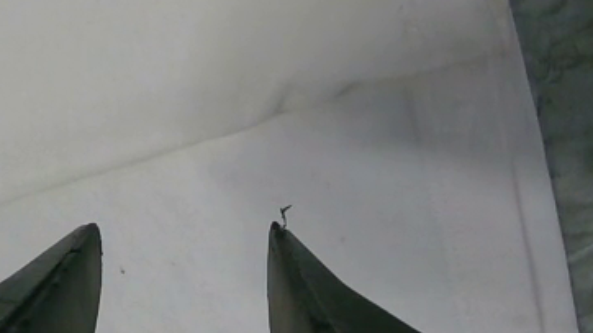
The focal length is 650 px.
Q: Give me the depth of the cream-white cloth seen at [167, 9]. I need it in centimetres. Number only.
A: 17.6
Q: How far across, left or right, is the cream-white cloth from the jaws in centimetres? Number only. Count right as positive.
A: -0.5
